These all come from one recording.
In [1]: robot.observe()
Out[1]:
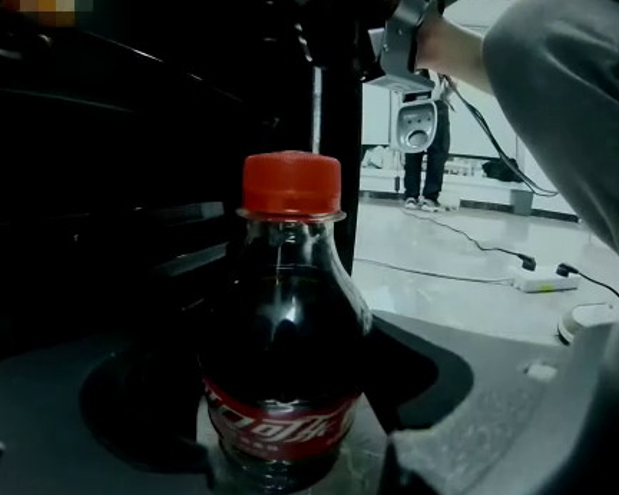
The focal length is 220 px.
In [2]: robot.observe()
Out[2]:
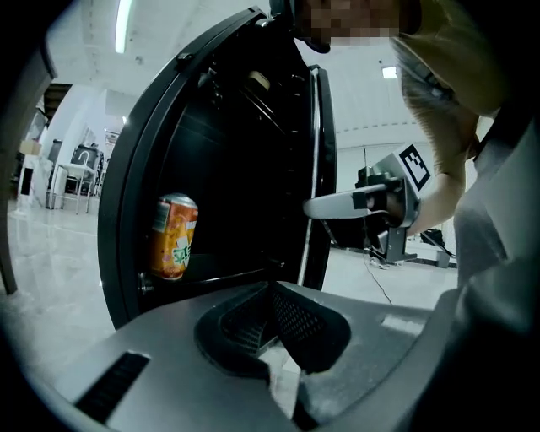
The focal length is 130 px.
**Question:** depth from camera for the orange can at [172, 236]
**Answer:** 0.135 metres.

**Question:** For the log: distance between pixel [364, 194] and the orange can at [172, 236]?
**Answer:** 0.234 metres.

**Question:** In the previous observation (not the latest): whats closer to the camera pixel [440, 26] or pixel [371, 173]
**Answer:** Pixel [440, 26].

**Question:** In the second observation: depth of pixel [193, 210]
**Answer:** 0.156 metres.

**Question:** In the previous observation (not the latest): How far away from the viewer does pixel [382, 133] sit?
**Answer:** 2.364 metres.

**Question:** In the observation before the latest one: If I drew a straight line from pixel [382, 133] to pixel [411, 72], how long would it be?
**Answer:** 2.661 metres.

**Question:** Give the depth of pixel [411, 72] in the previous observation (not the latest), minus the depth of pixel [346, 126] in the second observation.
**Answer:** -2.208 metres.

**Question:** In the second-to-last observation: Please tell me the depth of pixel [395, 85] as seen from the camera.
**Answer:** 0.161 metres.

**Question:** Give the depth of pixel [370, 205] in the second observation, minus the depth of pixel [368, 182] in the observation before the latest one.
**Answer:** -2.337 metres.

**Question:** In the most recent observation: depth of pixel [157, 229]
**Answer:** 0.127 metres.

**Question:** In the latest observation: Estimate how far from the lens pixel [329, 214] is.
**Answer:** 0.131 metres.

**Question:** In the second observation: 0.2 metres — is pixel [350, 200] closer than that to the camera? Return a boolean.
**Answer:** True

